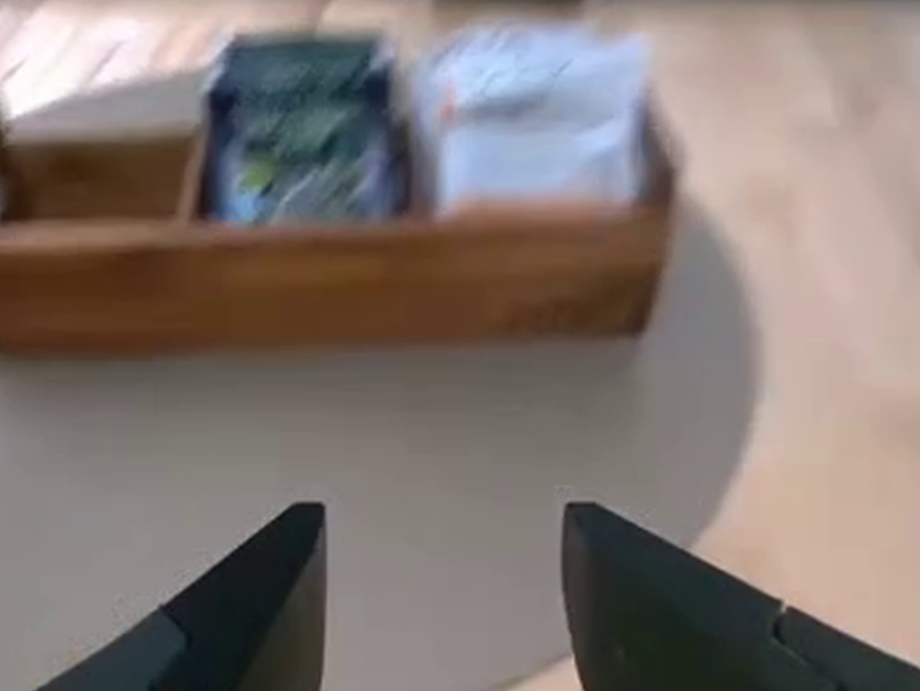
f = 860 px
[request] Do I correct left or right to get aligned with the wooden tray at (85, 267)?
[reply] Left, judging by the image.
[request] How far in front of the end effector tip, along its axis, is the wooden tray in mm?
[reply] 178 mm along the approach axis.
